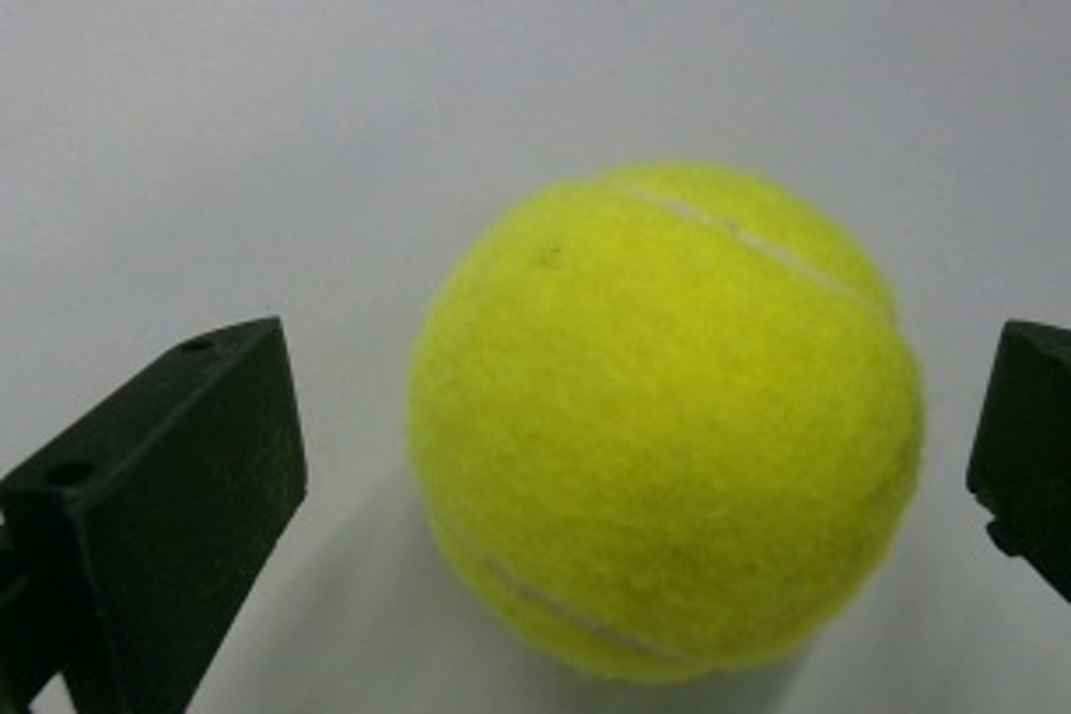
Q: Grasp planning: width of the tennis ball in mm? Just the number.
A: 56
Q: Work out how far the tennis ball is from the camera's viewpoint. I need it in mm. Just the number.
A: 71
